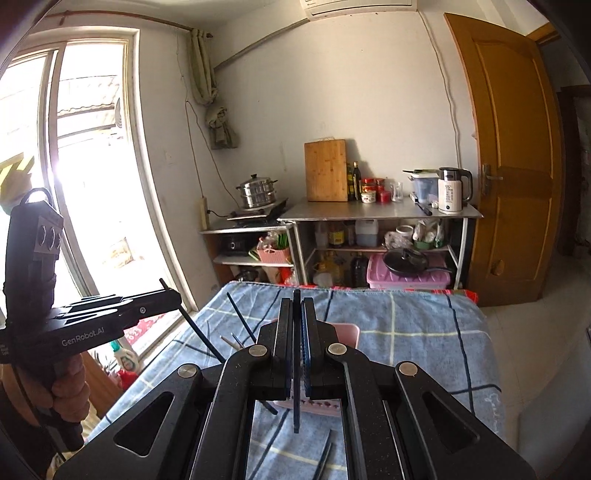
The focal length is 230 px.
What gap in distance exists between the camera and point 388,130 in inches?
51.41

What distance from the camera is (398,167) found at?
54.50 inches

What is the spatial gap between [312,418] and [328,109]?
1.691 metres

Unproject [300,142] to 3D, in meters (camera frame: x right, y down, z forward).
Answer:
(0.051, -0.788, 1.570)

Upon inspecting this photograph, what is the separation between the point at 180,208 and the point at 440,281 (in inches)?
68.15

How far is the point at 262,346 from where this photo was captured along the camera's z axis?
0.081 m

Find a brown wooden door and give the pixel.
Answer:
(510, 154)

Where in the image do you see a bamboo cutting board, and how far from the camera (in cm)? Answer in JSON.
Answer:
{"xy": [327, 169], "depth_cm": 152.7}

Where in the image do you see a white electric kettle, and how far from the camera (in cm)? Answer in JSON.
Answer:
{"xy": [453, 189], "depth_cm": 92.3}

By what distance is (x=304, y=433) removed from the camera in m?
0.279

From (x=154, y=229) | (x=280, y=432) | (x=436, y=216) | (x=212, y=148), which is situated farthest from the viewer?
(x=212, y=148)

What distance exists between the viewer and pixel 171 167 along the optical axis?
1.318 metres

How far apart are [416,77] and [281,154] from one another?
1.194 m

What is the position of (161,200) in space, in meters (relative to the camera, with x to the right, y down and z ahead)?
(-0.859, -0.311, 1.285)

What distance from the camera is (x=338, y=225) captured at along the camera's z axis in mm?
1595

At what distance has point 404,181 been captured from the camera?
1.405 m

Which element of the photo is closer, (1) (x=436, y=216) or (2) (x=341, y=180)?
(1) (x=436, y=216)

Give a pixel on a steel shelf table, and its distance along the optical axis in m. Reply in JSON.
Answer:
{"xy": [381, 212], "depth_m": 1.222}

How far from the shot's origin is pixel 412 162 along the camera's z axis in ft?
4.366

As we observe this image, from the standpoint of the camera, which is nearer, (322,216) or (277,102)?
(322,216)

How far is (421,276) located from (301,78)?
159.9 centimetres
